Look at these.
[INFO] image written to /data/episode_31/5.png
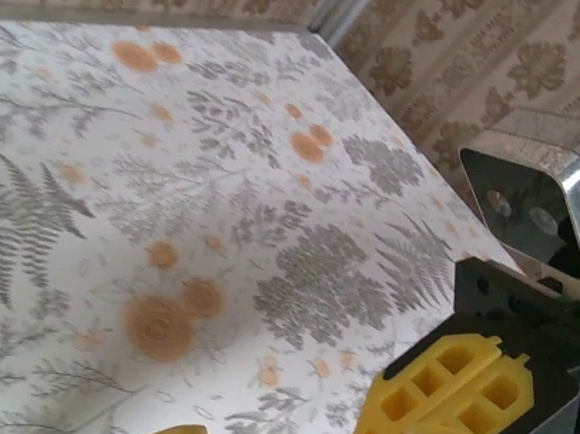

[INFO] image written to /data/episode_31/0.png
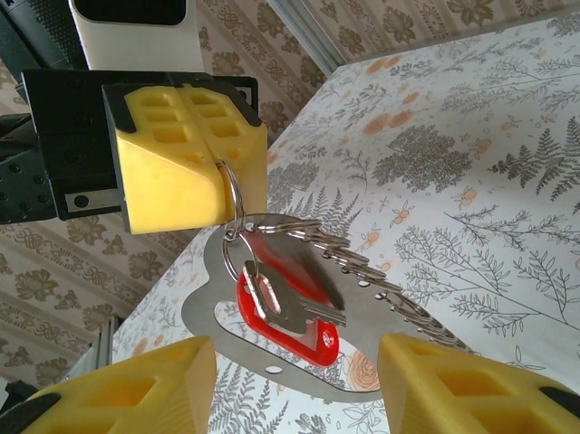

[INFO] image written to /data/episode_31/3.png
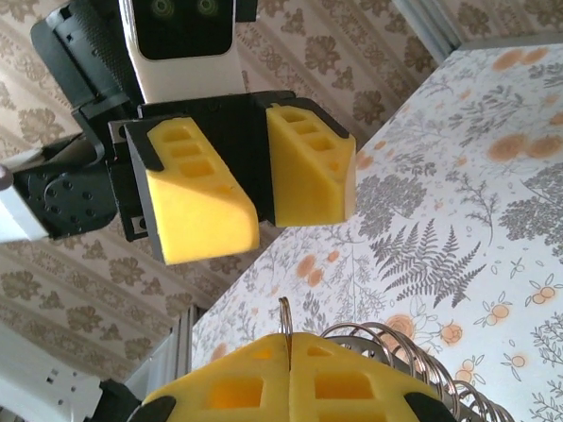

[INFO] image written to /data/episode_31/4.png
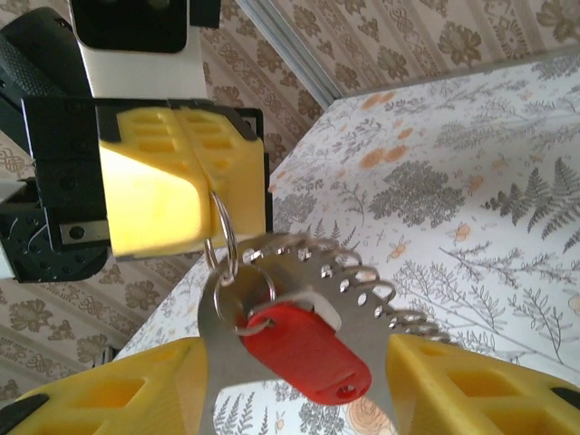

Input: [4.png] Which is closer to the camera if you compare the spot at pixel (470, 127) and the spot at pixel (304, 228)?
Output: Out of the spot at pixel (470, 127) and the spot at pixel (304, 228), closest to the camera is the spot at pixel (470, 127).
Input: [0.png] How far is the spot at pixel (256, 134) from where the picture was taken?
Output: The camera sees the spot at pixel (256, 134) at a depth of 4.8in.
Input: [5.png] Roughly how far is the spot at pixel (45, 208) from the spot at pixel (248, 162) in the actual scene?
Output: The actual distance between the spot at pixel (45, 208) and the spot at pixel (248, 162) is close to 7.6in.
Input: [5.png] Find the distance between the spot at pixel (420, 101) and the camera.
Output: Along the camera's viewing axis, the spot at pixel (420, 101) is 30.4in out.
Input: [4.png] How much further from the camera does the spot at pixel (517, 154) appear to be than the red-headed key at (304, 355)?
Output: Measured from the camera, the spot at pixel (517, 154) sits behind the red-headed key at (304, 355) by 8.6in.
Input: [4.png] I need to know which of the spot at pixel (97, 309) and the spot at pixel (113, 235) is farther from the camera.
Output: Checking the spot at pixel (97, 309) against the spot at pixel (113, 235), the farther from the camera turns out to be the spot at pixel (97, 309).
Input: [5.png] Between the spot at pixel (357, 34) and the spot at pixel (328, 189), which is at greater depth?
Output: Of the pair the spot at pixel (357, 34) and the spot at pixel (328, 189), the one farther out is the spot at pixel (357, 34).
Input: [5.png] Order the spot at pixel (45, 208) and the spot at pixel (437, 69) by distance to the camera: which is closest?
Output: In the comparison between the spot at pixel (45, 208) and the spot at pixel (437, 69), the closer to the camera is the spot at pixel (45, 208).
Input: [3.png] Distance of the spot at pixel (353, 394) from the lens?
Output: Along the camera's viewing axis, the spot at pixel (353, 394) is 2.9in out.
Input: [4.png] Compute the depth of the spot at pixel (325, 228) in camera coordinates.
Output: The spot at pixel (325, 228) appears at a camera distance of 18.2in.
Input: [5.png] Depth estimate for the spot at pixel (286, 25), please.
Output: The distance from the camera to the spot at pixel (286, 25) comes out to 30.1in.
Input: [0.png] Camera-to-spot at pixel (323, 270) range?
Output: Looking through the camera, the spot at pixel (323, 270) is about 4.6in away.
